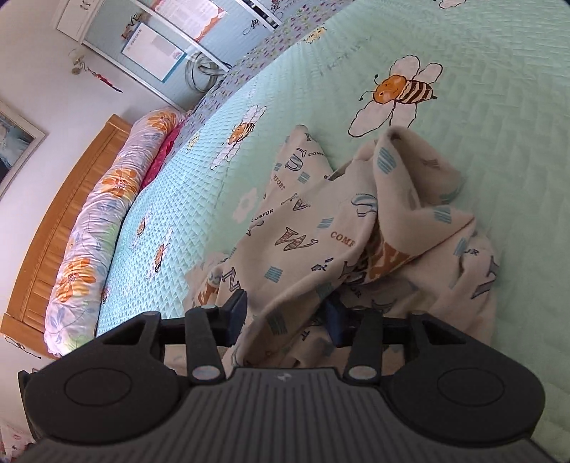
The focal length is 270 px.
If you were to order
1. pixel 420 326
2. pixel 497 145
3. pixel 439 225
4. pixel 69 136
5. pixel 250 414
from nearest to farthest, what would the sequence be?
pixel 250 414, pixel 420 326, pixel 439 225, pixel 497 145, pixel 69 136

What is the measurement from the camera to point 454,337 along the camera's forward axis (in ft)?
0.214

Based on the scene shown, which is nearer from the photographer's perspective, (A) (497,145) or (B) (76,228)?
(A) (497,145)

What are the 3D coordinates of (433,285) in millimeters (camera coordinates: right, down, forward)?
(71, 26, 114)

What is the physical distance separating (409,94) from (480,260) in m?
0.212

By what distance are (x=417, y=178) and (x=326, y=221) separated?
2.42 inches

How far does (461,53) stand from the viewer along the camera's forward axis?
0.202 m

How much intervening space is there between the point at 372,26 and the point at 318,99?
9.26 inches

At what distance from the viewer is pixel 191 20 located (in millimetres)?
1698

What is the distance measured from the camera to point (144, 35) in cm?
173.1

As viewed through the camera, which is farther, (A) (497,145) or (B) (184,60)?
(B) (184,60)

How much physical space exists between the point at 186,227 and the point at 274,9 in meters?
2.210

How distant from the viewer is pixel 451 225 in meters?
0.115

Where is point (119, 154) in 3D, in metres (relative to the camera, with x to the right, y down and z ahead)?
(-0.964, -0.455, 1.275)

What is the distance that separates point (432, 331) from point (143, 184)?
1.478 metres

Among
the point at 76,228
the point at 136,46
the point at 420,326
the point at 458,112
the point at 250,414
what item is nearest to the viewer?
the point at 250,414

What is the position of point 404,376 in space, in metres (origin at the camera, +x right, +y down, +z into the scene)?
(0.028, 0.034, 0.052)

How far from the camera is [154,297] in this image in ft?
1.568

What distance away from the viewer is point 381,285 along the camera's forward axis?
12.8 cm

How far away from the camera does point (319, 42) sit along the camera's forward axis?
53.8 cm

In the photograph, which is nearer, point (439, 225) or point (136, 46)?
point (439, 225)

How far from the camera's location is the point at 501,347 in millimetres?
97

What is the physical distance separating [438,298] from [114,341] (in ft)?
0.439
